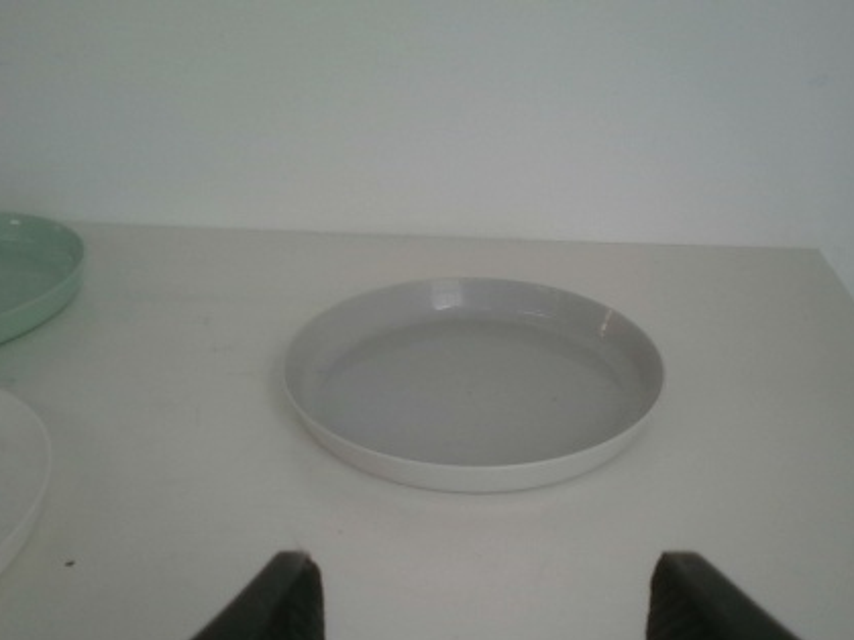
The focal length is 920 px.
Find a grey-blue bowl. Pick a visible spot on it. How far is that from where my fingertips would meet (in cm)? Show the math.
Where the fingertips would meet: at (485, 620), depth ≈ 11.9 cm
Grey-blue bowl: at (475, 382), depth ≈ 46.9 cm
Forward = object depth - fingertip depth = 46.9 - 11.9 = 35.0 cm
Right of the fingertips ≈ 1.7 cm
Down from the fingertips ≈ -2.7 cm
Straight-line distance = sqrt(forward^2 + right^2 + down^2) = sqrt(35.0^2 + 1.7^2 + (-2.7)^2) = 35.1 cm
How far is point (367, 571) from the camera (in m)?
0.348
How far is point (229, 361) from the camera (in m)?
0.494
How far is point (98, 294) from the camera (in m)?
0.570
